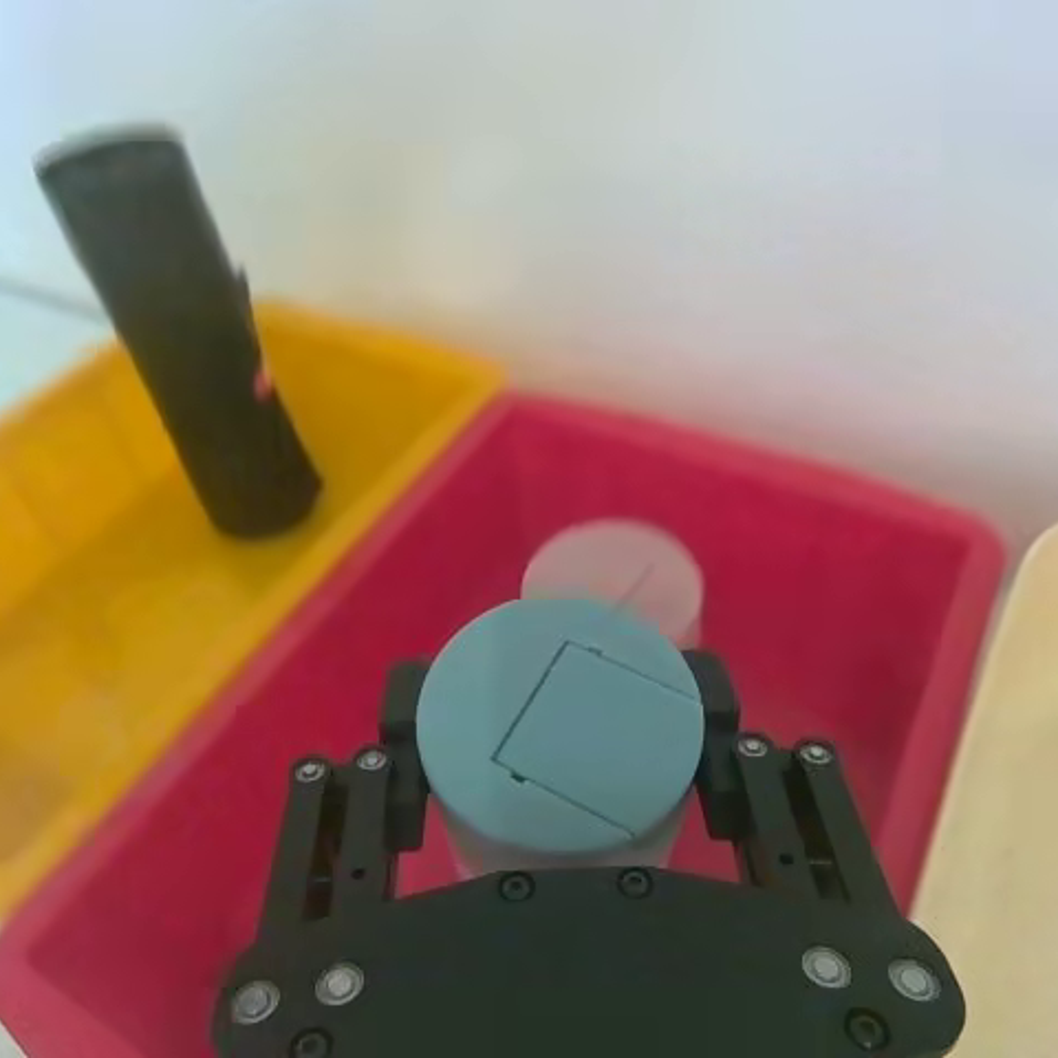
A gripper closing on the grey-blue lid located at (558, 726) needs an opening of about 4.9 cm.
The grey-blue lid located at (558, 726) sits 15.1 cm from the camera.
